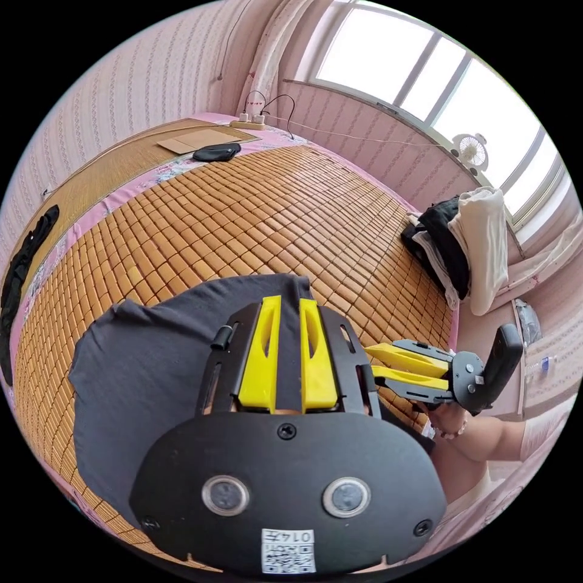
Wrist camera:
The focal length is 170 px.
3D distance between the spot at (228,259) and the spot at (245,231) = 6.8 cm
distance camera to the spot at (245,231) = 27.9 cm
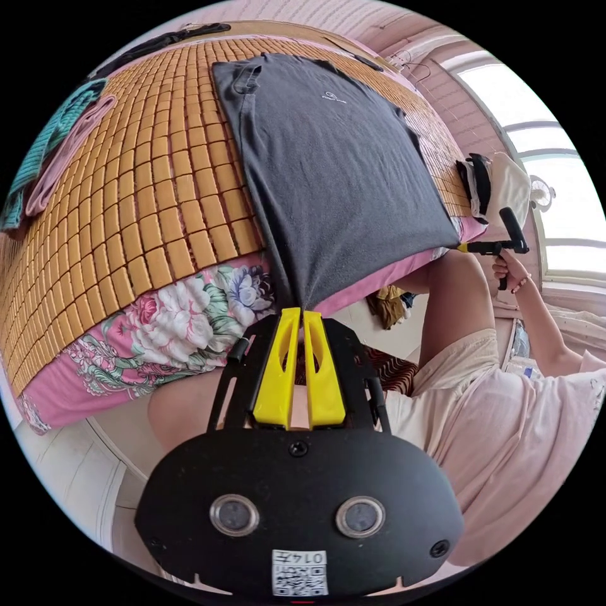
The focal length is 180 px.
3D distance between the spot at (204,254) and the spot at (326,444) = 18.0 cm
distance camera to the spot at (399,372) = 34.8 cm
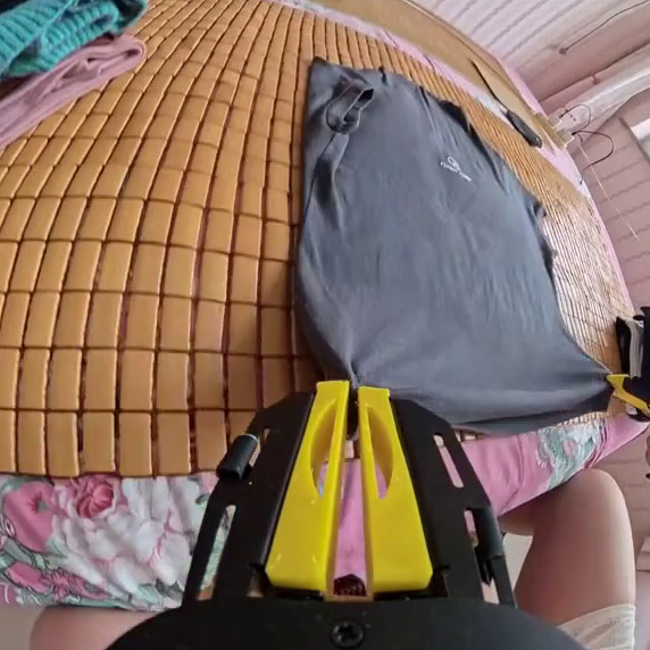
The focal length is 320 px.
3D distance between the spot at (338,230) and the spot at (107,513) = 27.9 cm
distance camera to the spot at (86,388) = 16.4 cm
